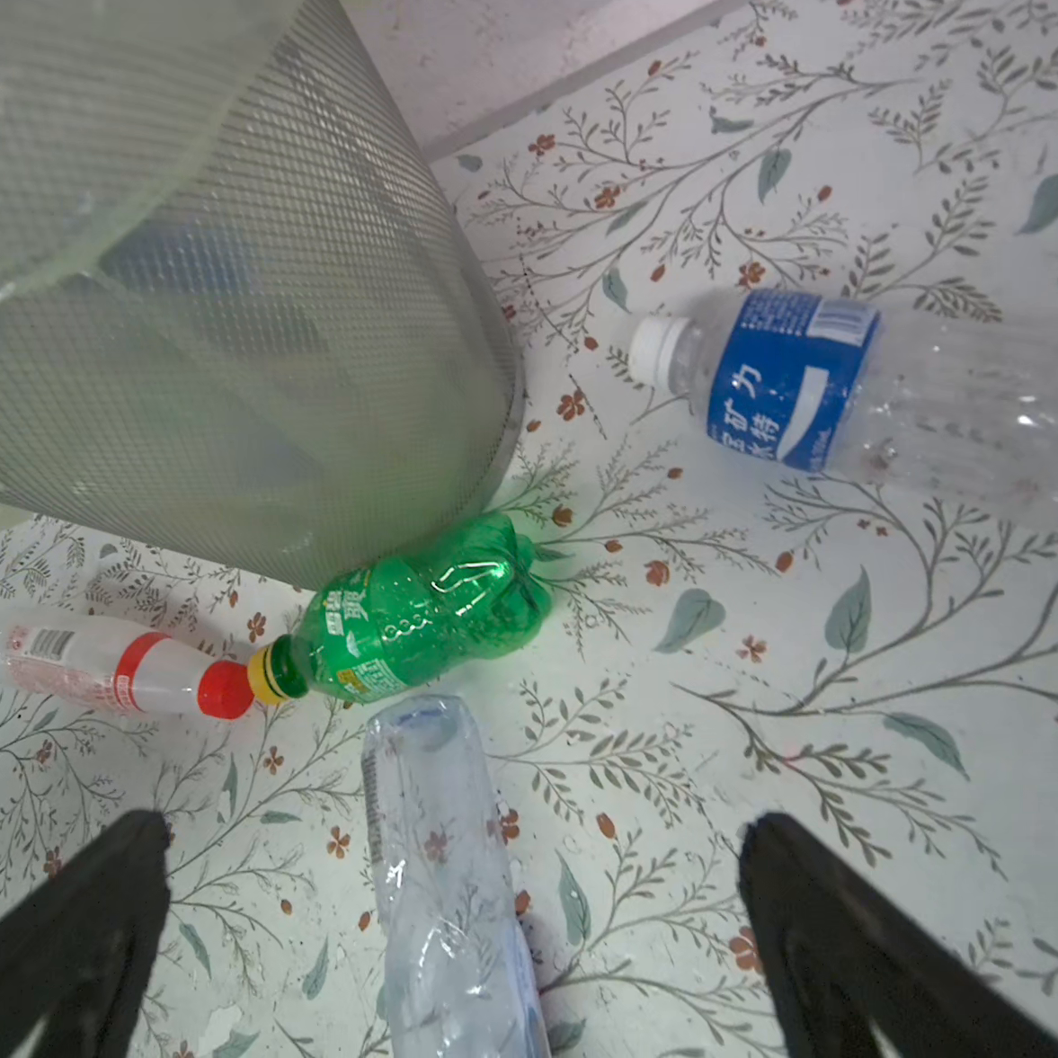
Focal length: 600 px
### Let me know whether the green bottle at <439, 606> exceeds 10 cm in width. (Y/N)
N

